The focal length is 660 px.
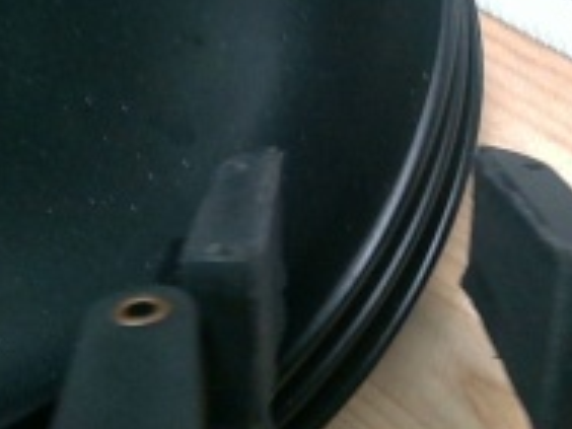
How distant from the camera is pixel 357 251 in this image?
0.313 ft

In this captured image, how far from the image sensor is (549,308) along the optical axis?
0.072 m

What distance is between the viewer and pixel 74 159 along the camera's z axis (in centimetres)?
16.8

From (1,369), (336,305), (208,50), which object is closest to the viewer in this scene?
(336,305)

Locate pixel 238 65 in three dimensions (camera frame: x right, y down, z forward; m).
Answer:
(-0.011, -0.037, 0.162)

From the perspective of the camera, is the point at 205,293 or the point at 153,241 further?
the point at 153,241

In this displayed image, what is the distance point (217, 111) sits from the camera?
160 mm

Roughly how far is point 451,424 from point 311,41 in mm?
88

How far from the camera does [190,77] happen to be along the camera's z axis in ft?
0.545

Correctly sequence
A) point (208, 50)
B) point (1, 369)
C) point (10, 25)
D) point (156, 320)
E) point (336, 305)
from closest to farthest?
1. point (156, 320)
2. point (336, 305)
3. point (1, 369)
4. point (208, 50)
5. point (10, 25)

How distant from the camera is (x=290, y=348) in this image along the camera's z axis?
0.304 feet

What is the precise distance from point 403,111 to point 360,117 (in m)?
0.016

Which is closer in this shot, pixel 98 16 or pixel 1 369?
pixel 1 369

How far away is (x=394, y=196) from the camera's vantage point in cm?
9.6

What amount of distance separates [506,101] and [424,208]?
0.223 feet

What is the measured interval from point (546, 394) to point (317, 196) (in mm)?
60

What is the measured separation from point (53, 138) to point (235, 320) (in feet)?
0.389

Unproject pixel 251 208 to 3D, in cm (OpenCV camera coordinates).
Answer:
(-0.4, -0.1, 8.1)

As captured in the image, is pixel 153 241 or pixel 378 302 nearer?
pixel 378 302

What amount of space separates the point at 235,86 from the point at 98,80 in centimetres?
4.0

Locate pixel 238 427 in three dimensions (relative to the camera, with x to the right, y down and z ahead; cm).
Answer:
(-0.5, 2.3, 7.5)

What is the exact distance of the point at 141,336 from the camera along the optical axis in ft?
0.213

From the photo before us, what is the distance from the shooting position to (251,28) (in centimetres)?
16.4
